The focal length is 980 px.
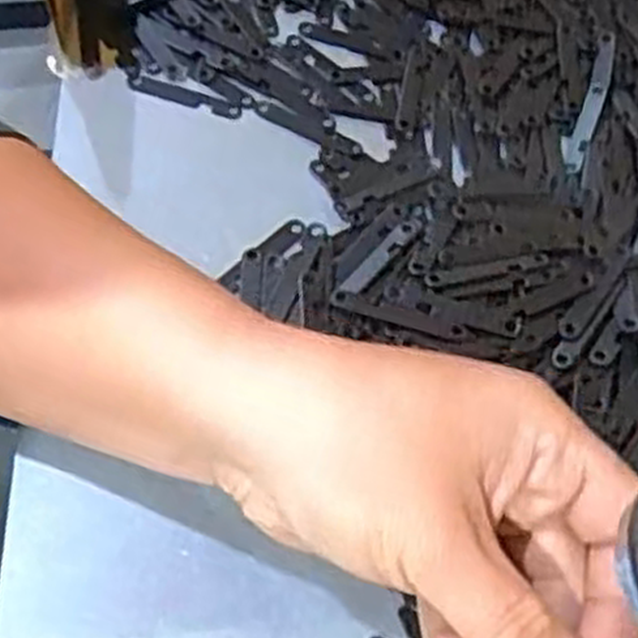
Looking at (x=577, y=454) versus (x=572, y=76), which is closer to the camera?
(x=577, y=454)

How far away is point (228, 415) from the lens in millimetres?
257

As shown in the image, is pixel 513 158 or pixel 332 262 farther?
pixel 513 158

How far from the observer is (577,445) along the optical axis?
0.260 meters

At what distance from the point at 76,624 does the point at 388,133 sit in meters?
0.235

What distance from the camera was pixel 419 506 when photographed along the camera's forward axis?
0.243m

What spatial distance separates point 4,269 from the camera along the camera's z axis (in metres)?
0.278

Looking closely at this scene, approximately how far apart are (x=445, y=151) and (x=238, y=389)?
0.707 feet

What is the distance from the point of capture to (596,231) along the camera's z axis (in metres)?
0.403

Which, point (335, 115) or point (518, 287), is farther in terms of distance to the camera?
point (335, 115)

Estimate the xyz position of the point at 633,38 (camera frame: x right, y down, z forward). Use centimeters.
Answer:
(15.2, -13.6, 46.8)

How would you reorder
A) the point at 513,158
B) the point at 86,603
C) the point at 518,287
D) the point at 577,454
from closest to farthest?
the point at 577,454 → the point at 86,603 → the point at 518,287 → the point at 513,158

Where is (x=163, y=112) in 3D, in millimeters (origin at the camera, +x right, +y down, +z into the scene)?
(-68, -90, 422)

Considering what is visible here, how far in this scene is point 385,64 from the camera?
45.0cm

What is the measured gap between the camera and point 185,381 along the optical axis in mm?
262

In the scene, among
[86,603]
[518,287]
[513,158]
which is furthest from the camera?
[513,158]

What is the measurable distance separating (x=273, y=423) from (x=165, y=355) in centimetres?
3.6

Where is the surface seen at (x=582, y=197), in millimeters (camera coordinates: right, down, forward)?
(112, -52, 419)

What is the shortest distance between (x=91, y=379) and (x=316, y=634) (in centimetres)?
11.7

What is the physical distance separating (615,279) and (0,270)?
238 millimetres

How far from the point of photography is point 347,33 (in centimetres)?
45.7

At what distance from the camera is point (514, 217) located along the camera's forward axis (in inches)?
15.81
